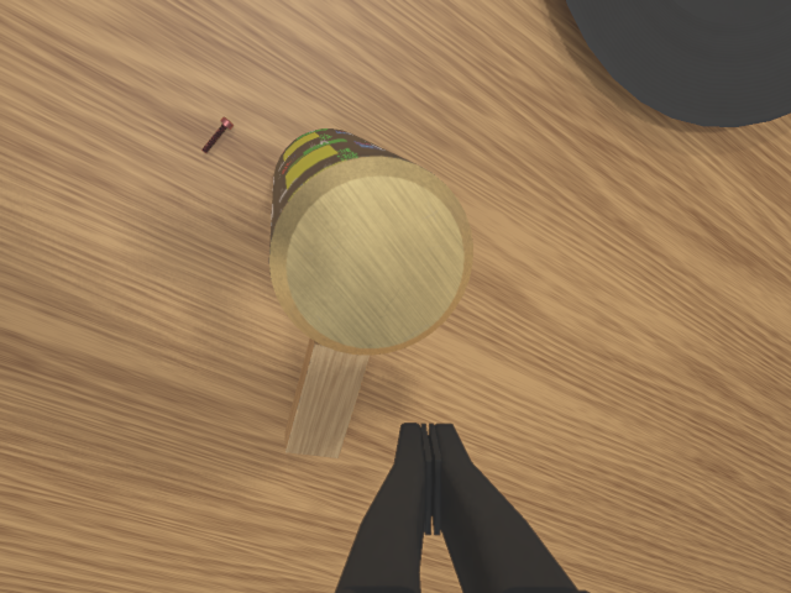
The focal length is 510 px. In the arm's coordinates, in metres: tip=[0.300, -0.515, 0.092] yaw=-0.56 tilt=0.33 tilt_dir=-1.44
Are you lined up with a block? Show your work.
Block: pixel (324, 400)
Going straight down, the gripper lands at: (363, 302)
Error right in the image ≈ -0.024 m
Error up in the image ≈ -0.046 m
Image right, in the arm's axes = (cos(yaw), sin(yaw)) = (cos(-0.56), sin(-0.56)) = (0.847, -0.531)
Image up, in the arm's axes = (-sin(yaw), cos(yaw)) = (0.531, 0.847)
Move = error right × image right + error up × image up = -0.024 × (0.847, -0.531) + (-0.046) × (0.531, 0.847) = (-0.045, -0.026) m
Target = tip + move = (0.300, -0.515) + (-0.045, -0.026) = (0.255, -0.541) m
Distance to move = √((-0.045)² + (-0.026)²) = 0.052 m
Lined up (within 0.02 m)? 0.052 ≥ 0.02, so no
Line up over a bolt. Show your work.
Bolt: pixel (218, 134)
Going straight down, the gripper lands at: (363, 302)
Error right in the image ≈ -0.064 m
Error up in the image ≈ 0.087 m
Image right, in the arm's axes = (cos(yaw), sin(yaw)) = (cos(-0.56), sin(-0.56)) = (0.847, -0.531)
Image up, in the arm's axes = (-sin(yaw), cos(yaw)) = (0.531, 0.847)
Move = error right × image right + error up × image up = -0.064 × (0.847, -0.531) + 0.087 × (0.531, 0.847) = (-0.008, 0.108) m
Target = tip + move = (0.300, -0.515) + (-0.008, 0.108) = (0.292, -0.407) m
Distance to move = √((-0.008)² + 0.108²) = 0.108 m
Already lined up (within 0.02 m)? 0.108 ≥ 0.02, so no
